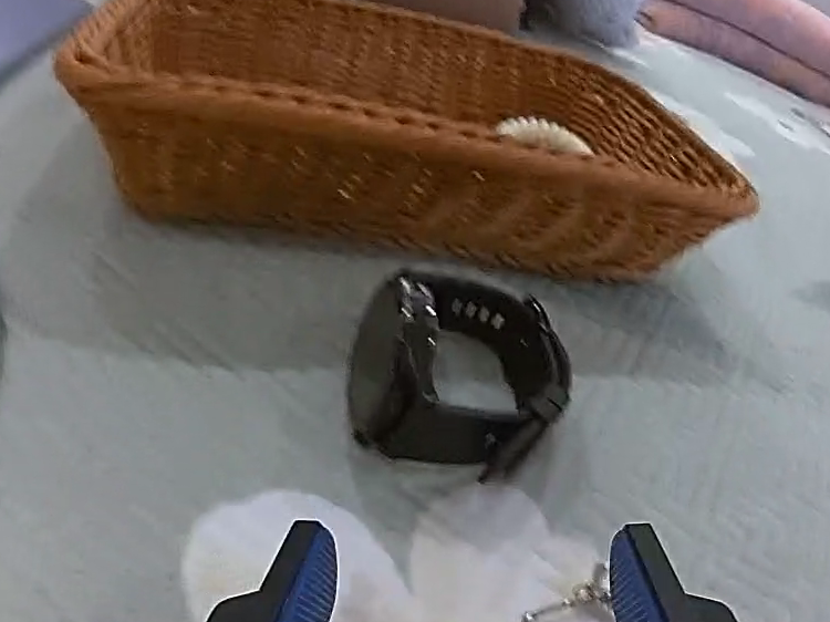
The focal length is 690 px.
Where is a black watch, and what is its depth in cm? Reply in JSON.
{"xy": [396, 414], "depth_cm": 17.7}
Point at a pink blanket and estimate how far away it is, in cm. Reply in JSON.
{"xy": [728, 14], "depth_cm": 120.1}
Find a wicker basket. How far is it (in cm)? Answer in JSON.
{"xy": [249, 104], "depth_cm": 18.8}
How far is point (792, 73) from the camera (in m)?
1.307
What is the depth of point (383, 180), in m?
0.234
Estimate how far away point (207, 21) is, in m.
0.309
